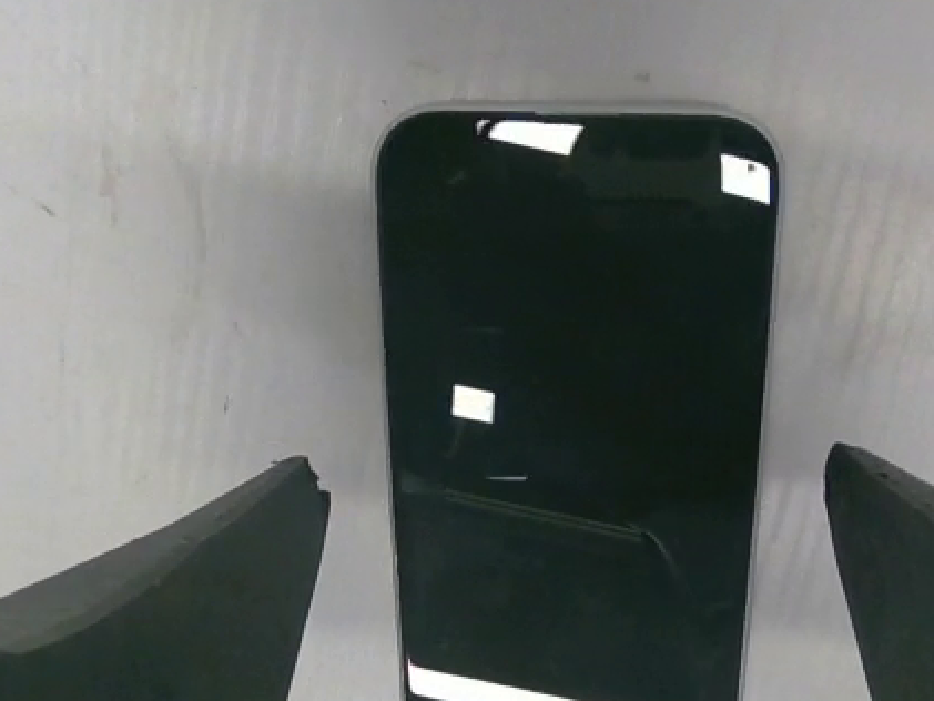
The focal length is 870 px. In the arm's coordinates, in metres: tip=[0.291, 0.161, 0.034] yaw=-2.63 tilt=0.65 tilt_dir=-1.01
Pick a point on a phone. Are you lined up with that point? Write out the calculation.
Phone: at (575, 469)
Where the gripper would land if it went straight down: (578, 440)
Error right in the picture ≈ 0.000 m
Error up in the picture ≈ -0.006 m
Picture right, in the arm's axes = (cos(yaw), sin(yaw)) = (cos(-2.63), sin(-2.63)) = (-0.872, -0.490)
Picture up, in the arm's axes = (-sin(yaw), cos(yaw)) = (0.490, -0.872)
Move = error right × picture right + error up × picture up = 0.000 × (-0.872, -0.490) + (-0.006) × (0.490, -0.872) = (-0.003, 0.005) m
New position = tip + move = (0.291, 0.161) + (-0.003, 0.005) = (0.288, 0.166) m
Length of the move = √((-0.003)² + 0.005²) = 0.006 m
Lined up (within 0.02 m)? 0.006 < 0.02, so yes
